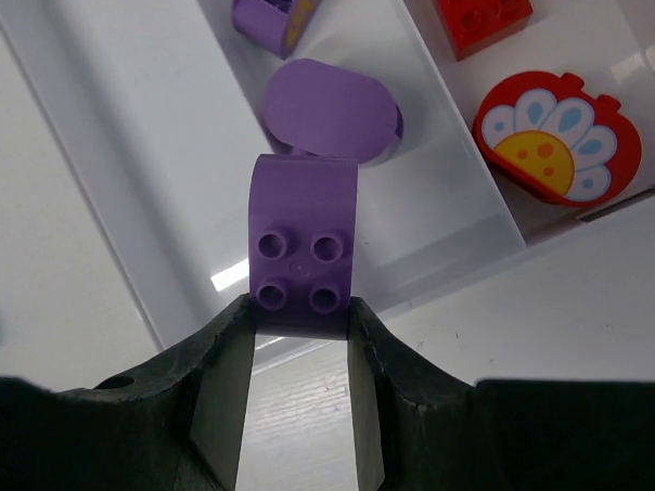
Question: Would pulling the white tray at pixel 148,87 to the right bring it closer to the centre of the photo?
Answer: yes

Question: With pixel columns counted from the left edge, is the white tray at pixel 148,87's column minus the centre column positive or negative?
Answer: negative

